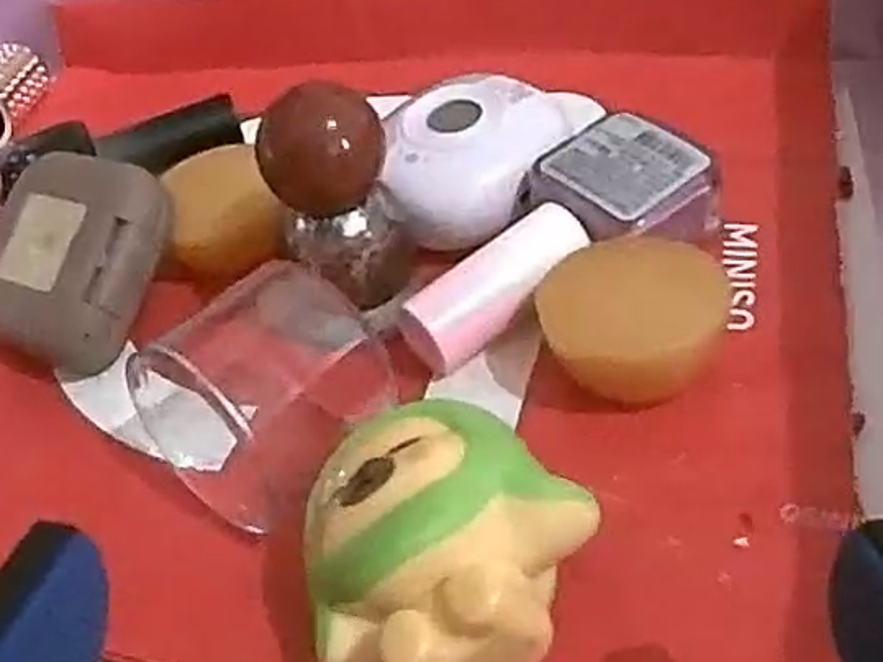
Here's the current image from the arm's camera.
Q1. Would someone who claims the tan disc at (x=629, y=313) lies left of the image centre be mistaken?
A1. yes

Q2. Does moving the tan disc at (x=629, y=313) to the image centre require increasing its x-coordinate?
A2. no

